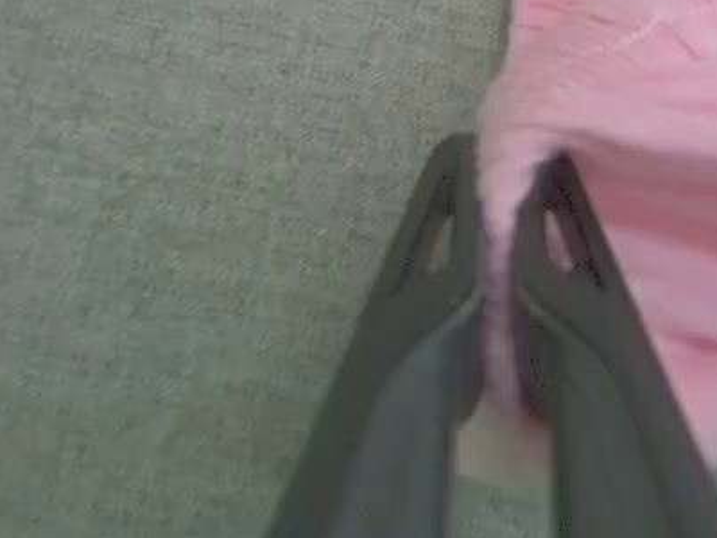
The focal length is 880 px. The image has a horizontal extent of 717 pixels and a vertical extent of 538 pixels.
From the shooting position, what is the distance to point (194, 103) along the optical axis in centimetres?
13.7

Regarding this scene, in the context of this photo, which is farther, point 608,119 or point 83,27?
point 83,27

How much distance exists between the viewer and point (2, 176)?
0.434ft

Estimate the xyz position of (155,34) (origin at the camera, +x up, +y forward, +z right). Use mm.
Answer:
(37, 138, -32)

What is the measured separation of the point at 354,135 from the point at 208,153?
0.074ft

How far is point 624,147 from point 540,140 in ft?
0.04

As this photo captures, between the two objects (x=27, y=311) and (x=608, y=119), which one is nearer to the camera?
(x=608, y=119)

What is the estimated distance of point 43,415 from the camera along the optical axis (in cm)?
12.9

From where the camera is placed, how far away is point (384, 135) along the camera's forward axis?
140mm

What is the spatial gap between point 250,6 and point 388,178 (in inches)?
1.43

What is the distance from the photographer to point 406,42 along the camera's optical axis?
143mm

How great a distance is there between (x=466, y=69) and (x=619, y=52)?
0.117 feet

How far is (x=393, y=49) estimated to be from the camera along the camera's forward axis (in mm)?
143

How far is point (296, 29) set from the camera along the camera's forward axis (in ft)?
0.46

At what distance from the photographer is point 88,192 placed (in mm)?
133

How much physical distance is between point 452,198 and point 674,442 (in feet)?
0.13

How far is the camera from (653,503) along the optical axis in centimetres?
6.4

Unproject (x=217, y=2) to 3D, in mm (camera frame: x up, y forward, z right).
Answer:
(44, 141, -23)

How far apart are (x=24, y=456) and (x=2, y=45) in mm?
59

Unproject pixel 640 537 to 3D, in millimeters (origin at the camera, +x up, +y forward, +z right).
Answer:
(-19, 64, 20)
